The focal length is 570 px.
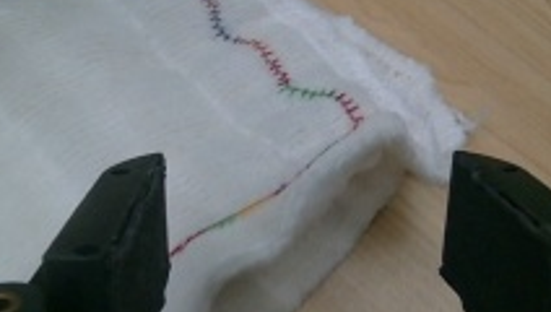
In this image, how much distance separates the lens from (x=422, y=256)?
6.28 inches

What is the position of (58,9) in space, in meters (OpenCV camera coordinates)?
(-0.072, -0.049, 0.184)

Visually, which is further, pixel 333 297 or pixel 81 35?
pixel 81 35

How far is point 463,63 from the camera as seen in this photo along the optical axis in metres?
0.198

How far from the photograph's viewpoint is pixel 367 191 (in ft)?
0.522

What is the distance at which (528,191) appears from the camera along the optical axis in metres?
0.084

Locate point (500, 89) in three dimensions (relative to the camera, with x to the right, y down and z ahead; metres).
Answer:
(0.076, -0.023, 0.194)

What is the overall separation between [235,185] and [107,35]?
0.227ft

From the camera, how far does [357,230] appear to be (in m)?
0.159

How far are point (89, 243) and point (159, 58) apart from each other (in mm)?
120

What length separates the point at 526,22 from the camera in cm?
21.2

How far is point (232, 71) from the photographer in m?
0.179

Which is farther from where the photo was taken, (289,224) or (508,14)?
(508,14)

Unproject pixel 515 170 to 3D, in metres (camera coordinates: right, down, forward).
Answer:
(0.039, 0.002, 0.093)

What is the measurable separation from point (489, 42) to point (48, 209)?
0.519 feet

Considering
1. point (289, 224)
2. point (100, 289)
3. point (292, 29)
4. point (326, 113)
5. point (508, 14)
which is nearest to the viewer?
point (100, 289)

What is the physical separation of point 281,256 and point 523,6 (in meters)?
0.145

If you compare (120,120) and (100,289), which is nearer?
(100,289)

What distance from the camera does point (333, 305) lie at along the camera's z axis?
0.490 ft

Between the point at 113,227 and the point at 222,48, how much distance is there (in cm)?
12.0

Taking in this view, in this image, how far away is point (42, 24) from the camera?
181 millimetres

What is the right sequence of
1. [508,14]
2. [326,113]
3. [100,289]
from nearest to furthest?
1. [100,289]
2. [326,113]
3. [508,14]

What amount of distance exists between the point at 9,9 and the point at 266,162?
0.102 meters
